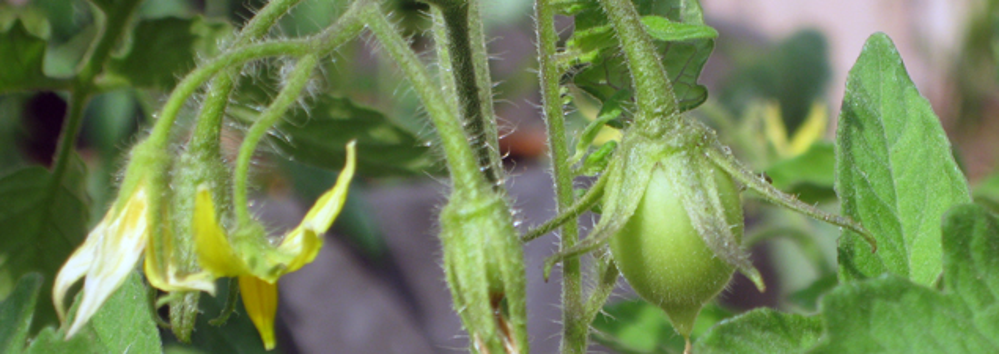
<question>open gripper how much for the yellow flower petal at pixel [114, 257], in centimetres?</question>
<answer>roughly 0.5 centimeters</answer>
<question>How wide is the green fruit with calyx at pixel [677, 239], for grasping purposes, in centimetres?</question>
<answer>roughly 1.4 centimeters</answer>
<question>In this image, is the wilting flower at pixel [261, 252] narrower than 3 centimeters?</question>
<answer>yes</answer>
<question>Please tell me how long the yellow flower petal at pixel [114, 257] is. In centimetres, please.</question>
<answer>roughly 1.8 centimeters</answer>
